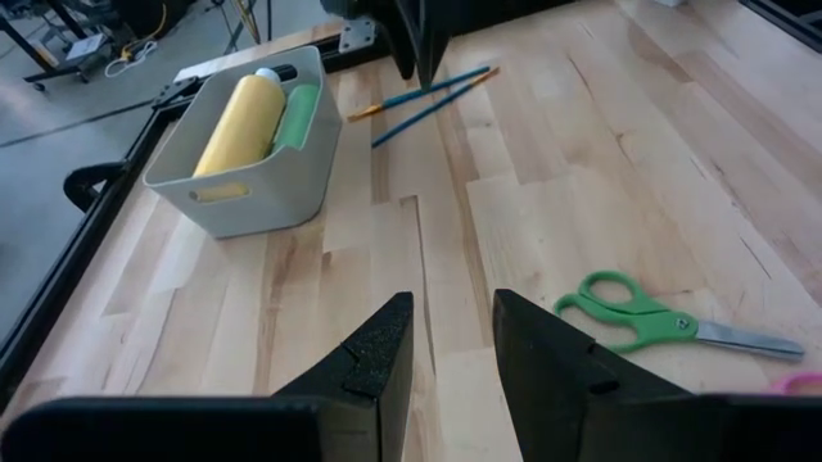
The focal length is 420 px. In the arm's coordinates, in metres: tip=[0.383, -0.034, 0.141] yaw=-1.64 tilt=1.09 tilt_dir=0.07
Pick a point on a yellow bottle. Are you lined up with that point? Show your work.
Yellow bottle: at (242, 122)
Spot straight below the gripper: (509, 455)
Gap right in the image ≈ -0.194 m
Gap up in the image ≈ 0.271 m
Image right, in the arm's axes = (cos(yaw), sin(yaw)) = (cos(-1.64), sin(-1.64)) = (-0.069, -0.998)
Image up, in the arm's axes = (-sin(yaw), cos(yaw)) = (0.998, -0.069)
Move = gap right × image right + gap up × image up = -0.194 × (-0.069, -0.998) + 0.271 × (0.998, -0.069) = (0.284, 0.175) m
New position = tip + move = (0.383, -0.034) + (0.284, 0.175) = (0.667, 0.141) m
Length of the move = √(0.284² + 0.175²) = 0.334 m
Lined up (within 0.02 m)? 0.334 ≥ 0.02, so no
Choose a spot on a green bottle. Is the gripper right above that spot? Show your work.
Green bottle: at (298, 114)
Spot straight below the gripper: (509, 455)
Gap right in the image ≈ -0.157 m
Gap up in the image ≈ 0.306 m
Image right, in the arm's axes = (cos(yaw), sin(yaw)) = (cos(-1.64), sin(-1.64)) = (-0.069, -0.998)
Image up, in the arm's axes = (-sin(yaw), cos(yaw)) = (0.998, -0.069)
Move = gap right × image right + gap up × image up = -0.157 × (-0.069, -0.998) + 0.306 × (0.998, -0.069) = (0.316, 0.136) m
New position = tip + move = (0.383, -0.034) + (0.316, 0.136) = (0.699, 0.102) m
Length of the move = √(0.316² + 0.136²) = 0.344 m
Lined up (within 0.02 m)? 0.344 ≥ 0.02, so no
